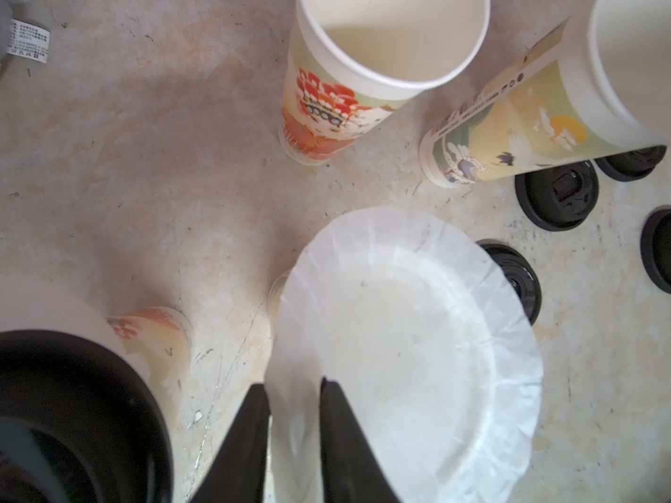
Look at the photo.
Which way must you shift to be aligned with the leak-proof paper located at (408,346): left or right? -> Right.
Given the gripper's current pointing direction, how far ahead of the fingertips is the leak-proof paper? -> 2.3 centimetres.
